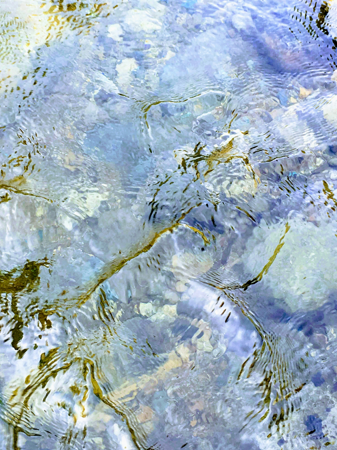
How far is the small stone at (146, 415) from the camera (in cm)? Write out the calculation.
Endpoints: (135, 413), (154, 414)
True size ≈ 8.8 cm
Size in pixels = sqrt((154 - 135)^2 + (414 - 413)^2) = 19 px
Focal length ≈ 360 px
Depth = focal length * true size / size in pixels = 360 * 8.8 / 19 = 166.7 cm
